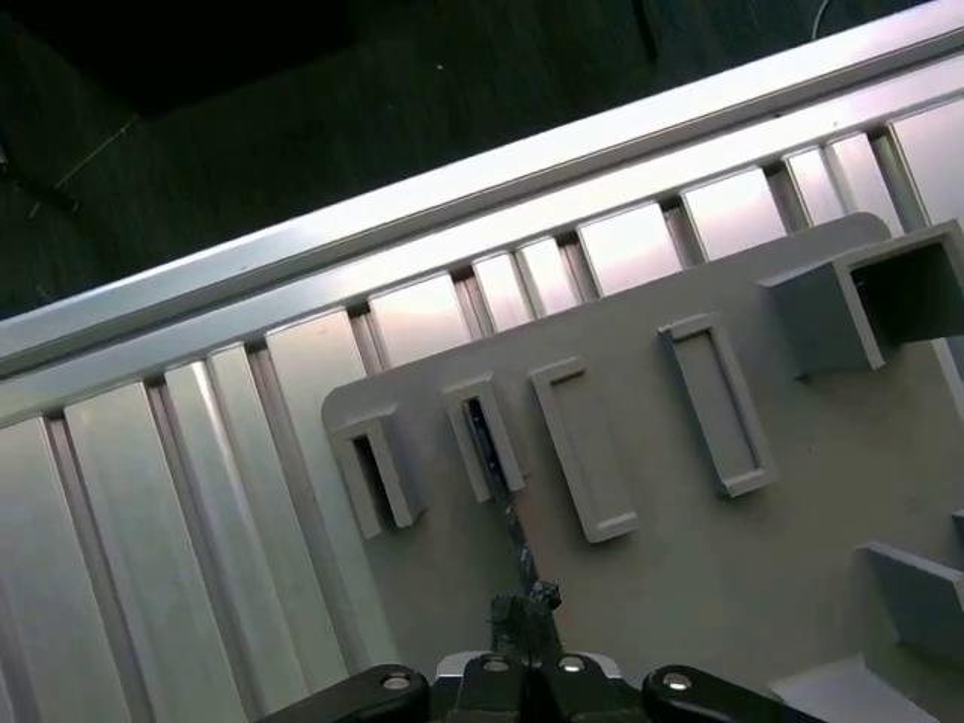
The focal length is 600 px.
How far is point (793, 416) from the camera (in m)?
0.20
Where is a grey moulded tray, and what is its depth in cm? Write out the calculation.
Location: (738, 420)
Edges: (381, 592), (952, 404)
Apparent size = sqrt((952 - 381)**2 + (592 - 404)**2) = 601 px
Physical size ~ 20.6 cm
Depth = focal length * physical size / apparent size = 600 * 20.6 / 601 = 20.6 cm
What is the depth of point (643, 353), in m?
0.20
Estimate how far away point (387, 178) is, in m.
1.05
